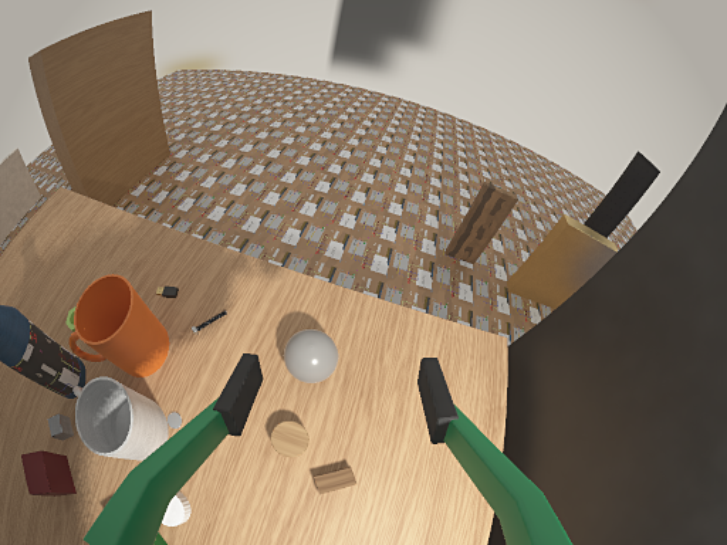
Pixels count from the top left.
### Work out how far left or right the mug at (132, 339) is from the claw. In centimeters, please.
23.5 centimeters to the left

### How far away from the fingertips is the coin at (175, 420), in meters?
approx. 0.283 meters

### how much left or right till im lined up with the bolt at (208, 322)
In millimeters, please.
194 millimeters to the left

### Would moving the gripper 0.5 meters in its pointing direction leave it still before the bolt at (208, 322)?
no

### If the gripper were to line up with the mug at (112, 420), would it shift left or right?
left

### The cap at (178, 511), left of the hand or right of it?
left

